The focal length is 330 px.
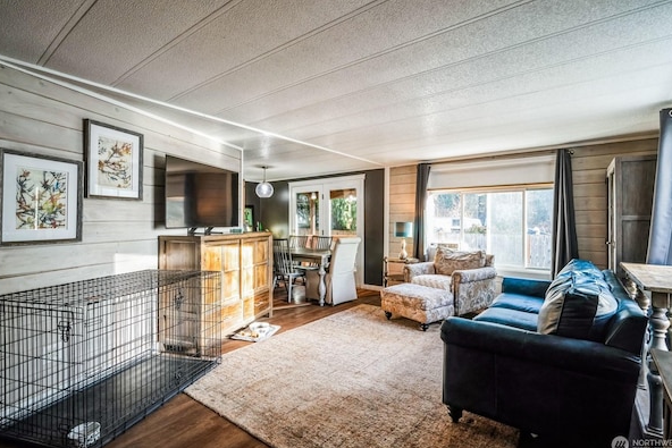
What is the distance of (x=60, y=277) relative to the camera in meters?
2.34

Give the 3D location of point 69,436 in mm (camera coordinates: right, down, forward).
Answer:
(-1484, 1182, 1820)

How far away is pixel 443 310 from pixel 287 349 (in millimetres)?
1937

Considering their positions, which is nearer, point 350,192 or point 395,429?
point 395,429

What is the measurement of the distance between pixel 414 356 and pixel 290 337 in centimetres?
133

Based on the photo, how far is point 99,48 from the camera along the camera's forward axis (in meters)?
1.89

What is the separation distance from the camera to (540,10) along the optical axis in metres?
1.57

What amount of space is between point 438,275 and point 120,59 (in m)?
4.36

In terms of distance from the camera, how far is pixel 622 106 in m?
2.92

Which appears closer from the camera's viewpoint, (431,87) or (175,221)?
(431,87)

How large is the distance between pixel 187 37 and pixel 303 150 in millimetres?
2909

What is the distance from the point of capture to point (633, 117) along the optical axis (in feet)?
10.6

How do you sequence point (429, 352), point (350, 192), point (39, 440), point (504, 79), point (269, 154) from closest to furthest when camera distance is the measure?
point (39, 440) < point (504, 79) < point (429, 352) < point (269, 154) < point (350, 192)

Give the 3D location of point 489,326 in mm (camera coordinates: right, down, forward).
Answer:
(926, 615, 1996)

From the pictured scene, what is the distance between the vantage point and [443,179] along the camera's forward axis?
547 centimetres

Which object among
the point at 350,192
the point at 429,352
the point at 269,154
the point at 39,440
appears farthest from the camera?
the point at 350,192

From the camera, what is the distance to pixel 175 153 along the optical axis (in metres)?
3.42

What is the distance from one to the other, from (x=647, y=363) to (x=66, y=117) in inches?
181

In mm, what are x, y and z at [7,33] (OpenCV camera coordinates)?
(-1751, -1016, 1728)

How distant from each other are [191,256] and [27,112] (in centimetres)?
159

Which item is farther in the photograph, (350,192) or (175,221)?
(350,192)

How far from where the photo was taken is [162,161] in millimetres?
3268

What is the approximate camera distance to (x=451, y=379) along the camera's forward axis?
6.74ft
